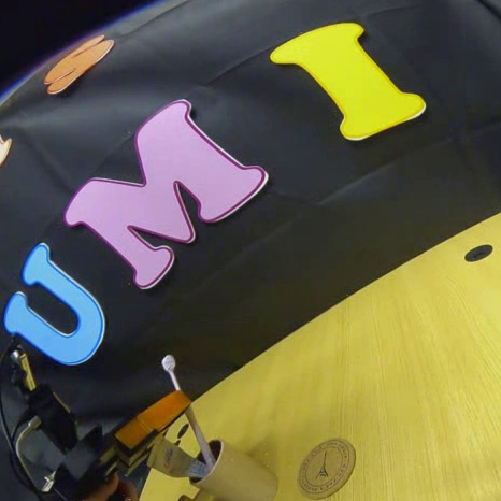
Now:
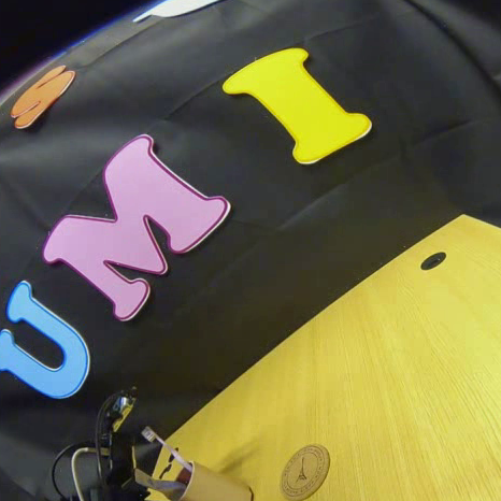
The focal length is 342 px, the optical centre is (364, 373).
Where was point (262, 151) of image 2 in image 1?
[307, 123]
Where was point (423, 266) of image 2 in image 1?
[467, 257]
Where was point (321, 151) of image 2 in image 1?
[370, 128]
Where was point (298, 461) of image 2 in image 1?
[320, 455]
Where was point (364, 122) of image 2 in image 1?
[418, 102]
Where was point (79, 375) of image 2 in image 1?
[92, 342]
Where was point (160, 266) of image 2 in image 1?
[187, 234]
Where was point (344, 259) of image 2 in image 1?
[383, 242]
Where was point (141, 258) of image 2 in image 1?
[167, 225]
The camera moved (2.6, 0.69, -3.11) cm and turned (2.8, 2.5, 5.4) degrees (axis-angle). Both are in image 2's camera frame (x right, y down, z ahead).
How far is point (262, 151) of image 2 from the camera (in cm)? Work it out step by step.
Same point in image 1: (307, 123)
Lens distortion: too large to triangulate
Depth ≈ 48.3 cm
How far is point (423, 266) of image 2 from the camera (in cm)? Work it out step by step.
Same point in image 1: (467, 257)
Lens distortion: too large to triangulate
Depth ≈ 58.6 cm
